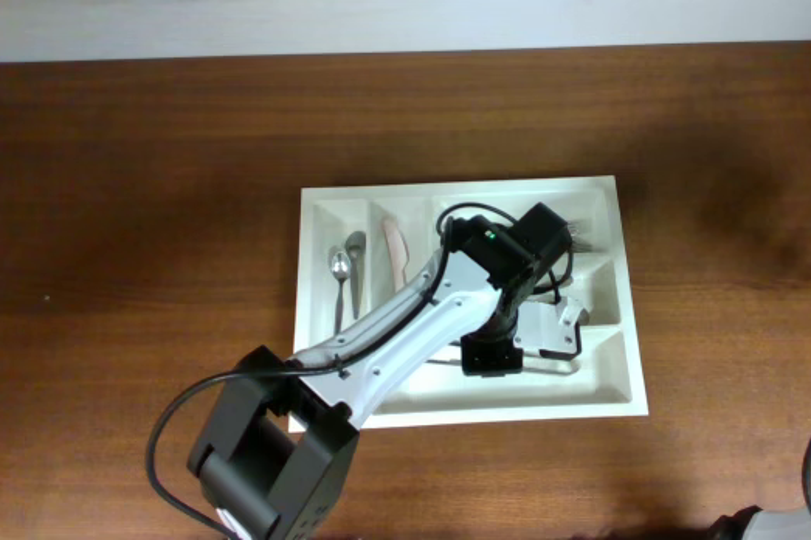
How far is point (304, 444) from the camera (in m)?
0.437
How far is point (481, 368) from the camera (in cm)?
73.0
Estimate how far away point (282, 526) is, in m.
0.455
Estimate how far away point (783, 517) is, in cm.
64.0
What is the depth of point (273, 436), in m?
0.495
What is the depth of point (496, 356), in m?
0.735
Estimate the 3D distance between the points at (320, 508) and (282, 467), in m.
0.037
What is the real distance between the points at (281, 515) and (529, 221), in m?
0.339
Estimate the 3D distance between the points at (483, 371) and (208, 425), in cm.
31.9
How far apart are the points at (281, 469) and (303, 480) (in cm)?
4.2
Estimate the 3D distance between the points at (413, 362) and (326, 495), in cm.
10.7
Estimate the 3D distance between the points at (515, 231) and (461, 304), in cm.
14.3
